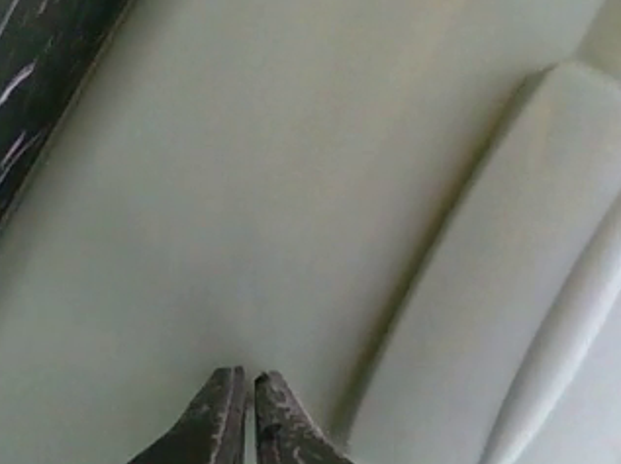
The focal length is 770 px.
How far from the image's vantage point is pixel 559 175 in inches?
5.90

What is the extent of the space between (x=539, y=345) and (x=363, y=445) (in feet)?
0.12

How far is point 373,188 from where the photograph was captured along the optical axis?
0.498 ft

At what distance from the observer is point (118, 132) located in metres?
0.15

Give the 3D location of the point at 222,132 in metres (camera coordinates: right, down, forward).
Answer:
(-0.017, -0.019, 0.149)

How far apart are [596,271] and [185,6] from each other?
92mm

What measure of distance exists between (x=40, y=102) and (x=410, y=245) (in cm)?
7.9

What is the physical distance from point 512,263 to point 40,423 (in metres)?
0.10

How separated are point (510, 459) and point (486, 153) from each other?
0.193 feet

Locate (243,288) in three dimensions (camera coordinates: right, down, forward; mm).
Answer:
(-13, 11, 149)

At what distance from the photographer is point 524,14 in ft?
0.52

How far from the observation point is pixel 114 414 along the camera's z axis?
145 mm

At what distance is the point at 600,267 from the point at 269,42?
7.6 cm

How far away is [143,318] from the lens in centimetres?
14.6

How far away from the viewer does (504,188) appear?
0.15 m

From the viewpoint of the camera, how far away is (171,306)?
0.483ft

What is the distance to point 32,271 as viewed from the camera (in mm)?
143

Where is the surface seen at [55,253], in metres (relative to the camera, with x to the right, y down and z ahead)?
(-0.049, 0.004, 0.145)

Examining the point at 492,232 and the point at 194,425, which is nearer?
the point at 194,425

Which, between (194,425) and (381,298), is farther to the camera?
(381,298)
